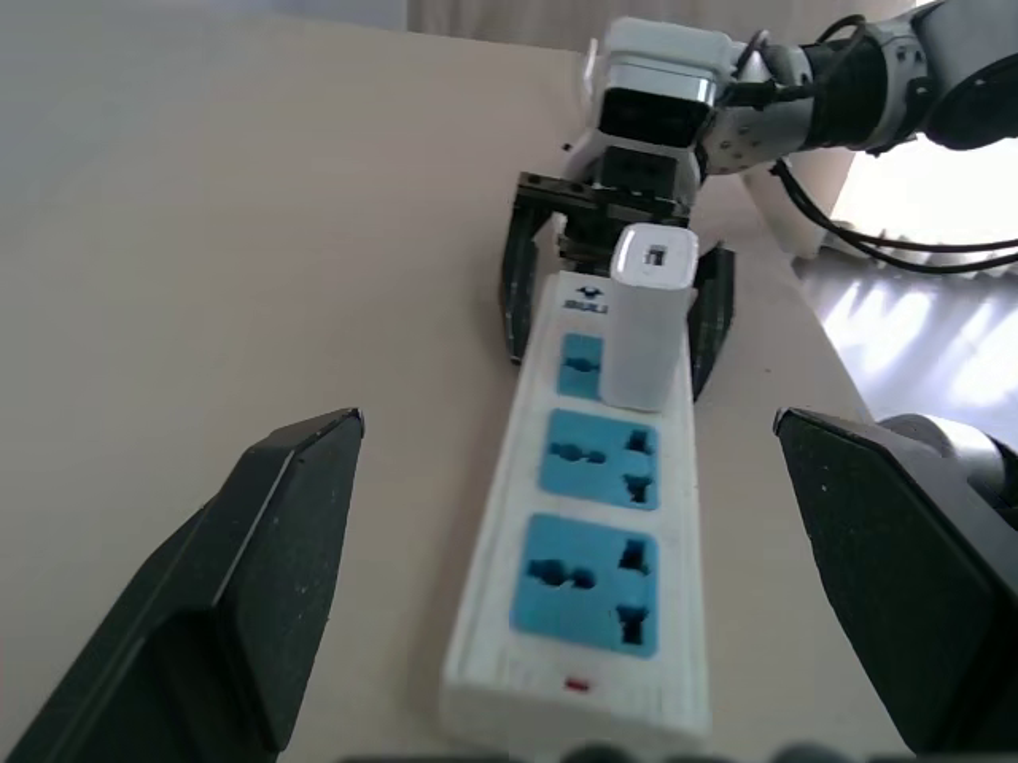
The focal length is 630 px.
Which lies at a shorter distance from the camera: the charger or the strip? The strip
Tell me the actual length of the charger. 0.055 m
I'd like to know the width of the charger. 0.022 m
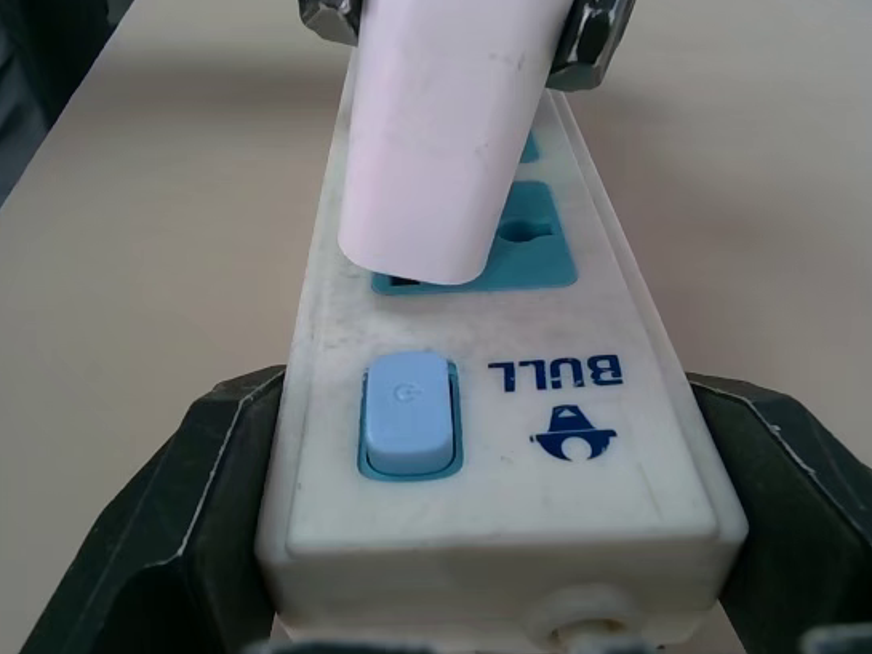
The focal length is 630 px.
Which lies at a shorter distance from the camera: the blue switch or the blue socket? The blue switch
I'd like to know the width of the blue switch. 0.012 m
